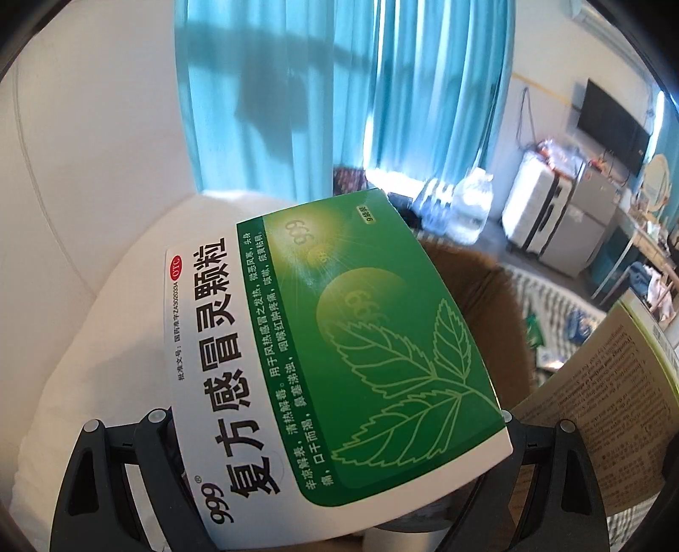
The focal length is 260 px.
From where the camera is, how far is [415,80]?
1.276m

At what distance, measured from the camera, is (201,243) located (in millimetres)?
84

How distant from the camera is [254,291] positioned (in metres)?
0.073

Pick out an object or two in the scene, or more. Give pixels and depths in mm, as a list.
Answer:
- green medicine box (339,339): 64 mm

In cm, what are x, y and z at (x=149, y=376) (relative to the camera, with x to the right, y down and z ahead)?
(-22.8, 10.9, 26.1)

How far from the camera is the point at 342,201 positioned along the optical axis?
0.282 feet

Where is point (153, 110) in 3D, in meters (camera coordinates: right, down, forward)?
(-0.318, -0.325, 0.304)

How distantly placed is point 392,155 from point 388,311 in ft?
6.674

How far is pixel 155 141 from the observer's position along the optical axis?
1.136ft

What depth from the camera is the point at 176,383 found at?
0.061m

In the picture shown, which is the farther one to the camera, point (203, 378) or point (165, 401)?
point (165, 401)

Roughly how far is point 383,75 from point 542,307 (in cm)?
176.7

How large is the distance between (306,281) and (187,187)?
1.815 ft

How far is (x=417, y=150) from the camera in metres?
1.655

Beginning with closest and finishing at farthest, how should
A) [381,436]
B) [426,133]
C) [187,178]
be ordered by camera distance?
[381,436] < [187,178] < [426,133]

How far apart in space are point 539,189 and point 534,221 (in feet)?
0.696

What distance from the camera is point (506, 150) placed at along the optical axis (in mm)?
1289

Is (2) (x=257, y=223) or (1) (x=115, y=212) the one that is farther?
(1) (x=115, y=212)
